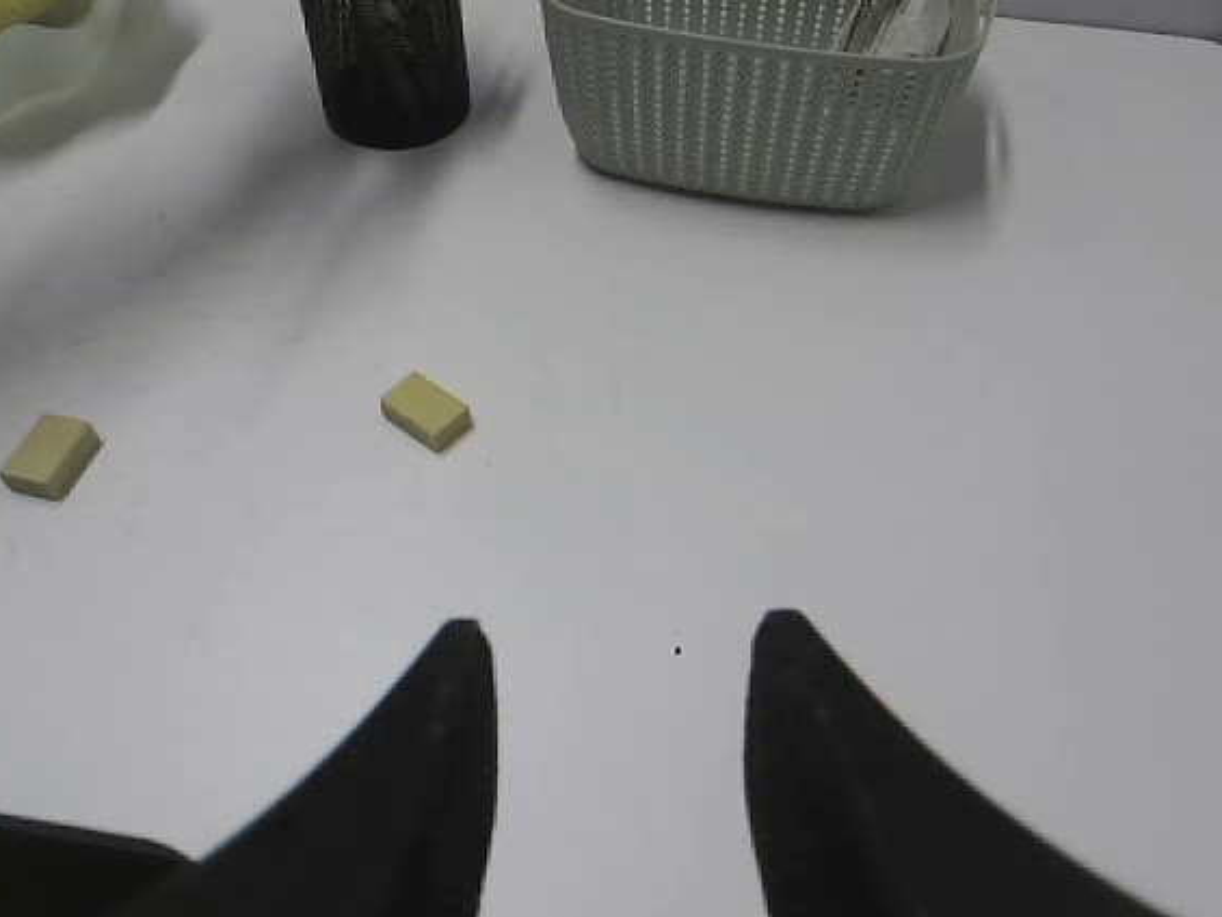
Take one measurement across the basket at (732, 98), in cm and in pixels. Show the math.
True size ≈ 17.5 cm
Opposite edges: (561, 104), (952, 104)
Size in pixels = 952 − 561 = 391 px
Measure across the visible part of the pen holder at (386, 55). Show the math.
True size ≈ 7.3 cm
Opposite edges: (316, 74), (468, 74)
Size in pixels = 468 − 316 = 152 px
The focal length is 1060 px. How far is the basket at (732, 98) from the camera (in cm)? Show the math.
Depth = focal length × true size ÷ size in pixels = 1060 × 17.5 ÷ 391 = 47.4 cm
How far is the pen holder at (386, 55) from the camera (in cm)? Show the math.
Depth = focal length × true size ÷ size in pixels = 1060 × 7.3 ÷ 152 = 50.9 cm
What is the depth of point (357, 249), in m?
0.486
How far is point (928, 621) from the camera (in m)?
0.372
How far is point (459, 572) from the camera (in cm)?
38.1
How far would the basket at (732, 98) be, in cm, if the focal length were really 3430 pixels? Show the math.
Depth = focal length × true size ÷ size in pixels = 3430 × 17.5 ÷ 391 = 153.5 cm
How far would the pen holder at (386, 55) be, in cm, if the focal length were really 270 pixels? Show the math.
Depth = focal length × true size ÷ size in pixels = 270 × 7.3 ÷ 152 = 13.0 cm
